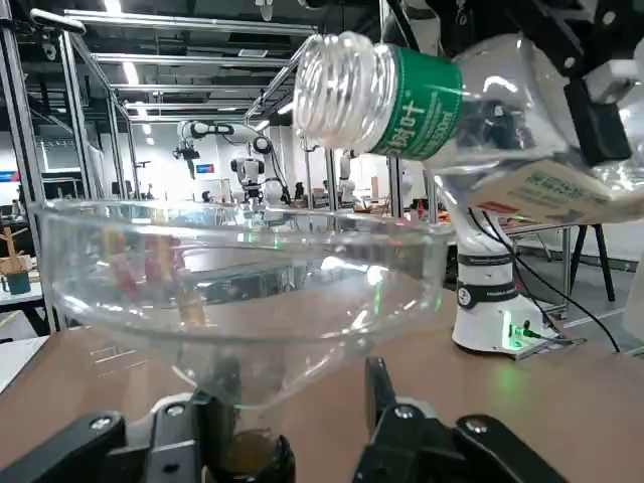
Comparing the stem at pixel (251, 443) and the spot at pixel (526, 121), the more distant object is the spot at pixel (526, 121).
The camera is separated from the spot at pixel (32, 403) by 30 inches.
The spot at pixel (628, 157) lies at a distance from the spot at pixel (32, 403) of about 39 inches.
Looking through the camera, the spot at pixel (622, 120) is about 9 inches away.
